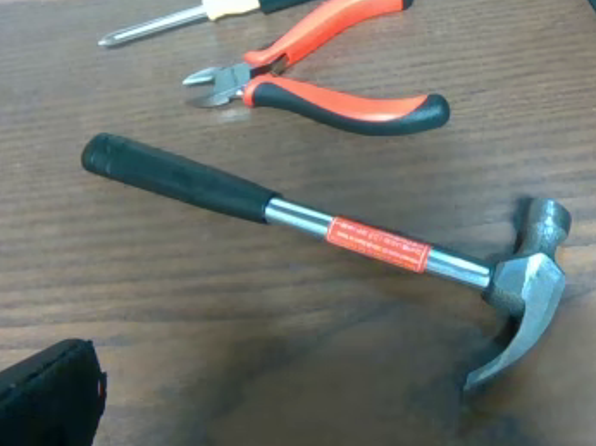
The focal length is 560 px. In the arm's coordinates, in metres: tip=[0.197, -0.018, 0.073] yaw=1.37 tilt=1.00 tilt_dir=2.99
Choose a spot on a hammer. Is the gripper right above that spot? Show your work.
Hammer: at (515, 281)
Where the gripper would land: (394, 433)
Error right in the image ≈ 0.038 m
Error up in the image ≈ 0.042 m
Image right, in the arm's axes = (cos(yaw), sin(yaw)) = (cos(1.37), sin(1.37)) = (0.199, 0.980)
Image up, in the arm's axes = (-sin(yaw), cos(yaw)) = (-0.980, 0.199)
Move = error right × image right + error up × image up = 0.038 × (0.199, 0.980) + 0.042 × (-0.980, 0.199) = (-0.034, 0.046) m
Target = tip + move = (0.197, -0.018) + (-0.034, 0.046) = (0.163, 0.028) m
Distance to move = √((-0.034)² + 0.046²) = 0.057 m
Lined up (within 0.02 m)? 0.057 ≥ 0.02, so no
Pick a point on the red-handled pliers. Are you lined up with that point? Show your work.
Red-handled pliers: at (247, 81)
Where the gripper would land: (394, 433)
Error right in the image ≈ -0.058 m
Error up in the image ≈ 0.131 m
Image right, in the arm's axes = (cos(yaw), sin(yaw)) = (cos(1.37), sin(1.37)) = (0.199, 0.980)
Image up, in the arm's axes = (-sin(yaw), cos(yaw)) = (-0.980, 0.199)
Move = error right × image right + error up × image up = -0.058 × (0.199, 0.980) + 0.131 × (-0.980, 0.199) = (-0.140, -0.031) m
Target = tip + move = (0.197, -0.018) + (-0.140, -0.031) = (0.057, -0.049) m
Distance to move = √((-0.140)² + (-0.031)²) = 0.143 m
Lined up (within 0.02 m)? 0.143 ≥ 0.02, so no
